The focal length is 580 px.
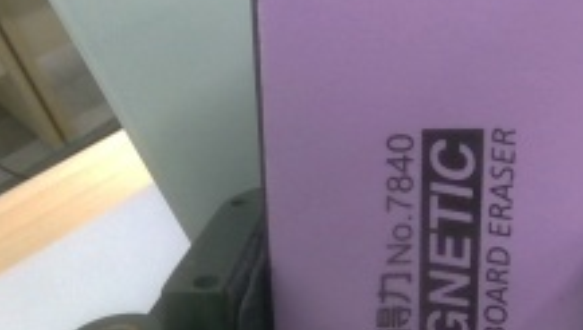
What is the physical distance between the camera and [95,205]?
1.416 ft

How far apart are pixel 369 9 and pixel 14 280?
1.127 feet

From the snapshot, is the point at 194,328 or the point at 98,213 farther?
the point at 98,213

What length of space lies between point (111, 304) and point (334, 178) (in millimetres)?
286

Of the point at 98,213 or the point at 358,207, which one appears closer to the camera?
the point at 358,207

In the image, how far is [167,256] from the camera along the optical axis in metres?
0.35

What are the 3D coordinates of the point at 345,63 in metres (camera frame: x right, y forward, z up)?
(0.007, 0.076, 0.013)

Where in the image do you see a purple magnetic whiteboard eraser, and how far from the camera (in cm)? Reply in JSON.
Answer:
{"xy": [447, 194], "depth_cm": 7.8}

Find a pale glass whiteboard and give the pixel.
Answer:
(141, 73)

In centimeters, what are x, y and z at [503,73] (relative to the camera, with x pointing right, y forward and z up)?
(2.8, 7.5, 1.2)

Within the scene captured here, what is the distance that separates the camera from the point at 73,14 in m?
0.13

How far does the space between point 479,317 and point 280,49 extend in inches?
1.82

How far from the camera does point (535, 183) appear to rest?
7.7cm

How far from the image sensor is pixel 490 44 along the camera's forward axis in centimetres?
7.4

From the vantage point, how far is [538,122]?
7.5cm

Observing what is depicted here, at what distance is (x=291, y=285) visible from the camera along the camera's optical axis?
82mm

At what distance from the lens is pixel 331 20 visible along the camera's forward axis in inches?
2.97

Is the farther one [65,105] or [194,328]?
[65,105]
